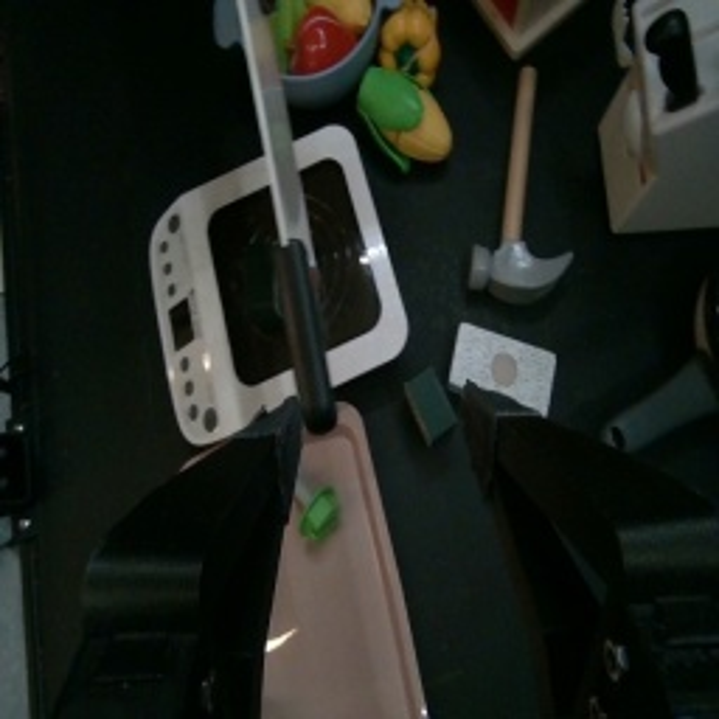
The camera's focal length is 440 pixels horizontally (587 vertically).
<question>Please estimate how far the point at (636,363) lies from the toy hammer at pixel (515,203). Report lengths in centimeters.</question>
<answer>13.1 cm.</answer>
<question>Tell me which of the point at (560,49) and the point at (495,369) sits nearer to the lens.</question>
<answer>The point at (495,369).</answer>
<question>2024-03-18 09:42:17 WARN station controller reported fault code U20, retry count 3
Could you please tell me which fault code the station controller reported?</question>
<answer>The station controller reported fault code U20.</answer>
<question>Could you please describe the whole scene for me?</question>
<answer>A dark surface is seen from above between two black gripper fingers, with a toy-like assortment of kitchen items and a hammer spread across it. There is a white appliance with a dark square panel and a row of buttons, a knife with a black handle, a pink tray, and a bowl of colourful vegetables. A knife block, a small green block and a pale rectangular piece are also in view.</answer>
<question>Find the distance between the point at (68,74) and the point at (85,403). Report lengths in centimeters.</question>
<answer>25.9 cm.</answer>
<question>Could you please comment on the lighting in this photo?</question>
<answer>The photo is dimly lit, with much of the dark surface and the gripper in shadow.</answer>
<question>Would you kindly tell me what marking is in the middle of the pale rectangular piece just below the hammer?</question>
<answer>A tan oval.</answer>
